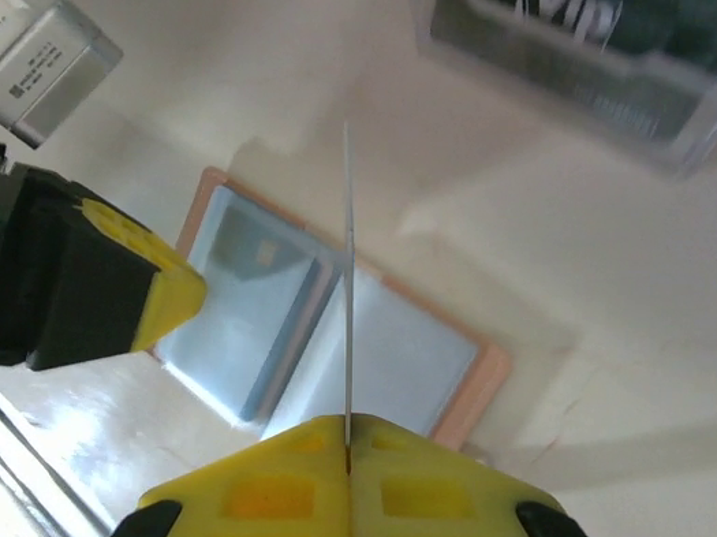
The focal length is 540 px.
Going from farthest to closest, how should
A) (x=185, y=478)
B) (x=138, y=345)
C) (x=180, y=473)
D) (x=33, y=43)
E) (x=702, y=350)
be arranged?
(x=180, y=473)
(x=138, y=345)
(x=702, y=350)
(x=33, y=43)
(x=185, y=478)

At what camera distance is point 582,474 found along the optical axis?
19.3 cm

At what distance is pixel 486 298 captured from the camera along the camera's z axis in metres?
0.202

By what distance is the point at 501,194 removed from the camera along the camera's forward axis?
0.196m

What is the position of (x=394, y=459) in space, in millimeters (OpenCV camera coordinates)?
(5, 26, 75)

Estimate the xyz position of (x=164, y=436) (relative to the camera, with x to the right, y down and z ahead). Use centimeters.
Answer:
(-10.3, 8.9, 28.2)

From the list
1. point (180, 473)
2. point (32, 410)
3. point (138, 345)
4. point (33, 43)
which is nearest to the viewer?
point (33, 43)

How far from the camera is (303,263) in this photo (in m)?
0.225

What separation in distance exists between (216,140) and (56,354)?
4.62 inches

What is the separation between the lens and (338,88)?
0.725ft

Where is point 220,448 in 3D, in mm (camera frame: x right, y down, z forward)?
(-68, 89, 266)

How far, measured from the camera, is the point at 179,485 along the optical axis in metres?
0.067

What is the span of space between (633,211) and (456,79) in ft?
0.253

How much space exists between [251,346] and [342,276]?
0.055 m

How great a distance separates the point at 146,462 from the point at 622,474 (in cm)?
23.2

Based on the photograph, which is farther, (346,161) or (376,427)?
(346,161)

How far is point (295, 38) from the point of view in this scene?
228mm

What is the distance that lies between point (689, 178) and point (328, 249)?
0.131m

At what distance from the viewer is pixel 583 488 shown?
0.193m

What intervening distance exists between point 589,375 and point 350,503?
0.489ft

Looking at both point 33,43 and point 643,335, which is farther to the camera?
point 643,335

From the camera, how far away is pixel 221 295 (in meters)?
0.244

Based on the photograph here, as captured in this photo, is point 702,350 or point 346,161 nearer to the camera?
point 702,350
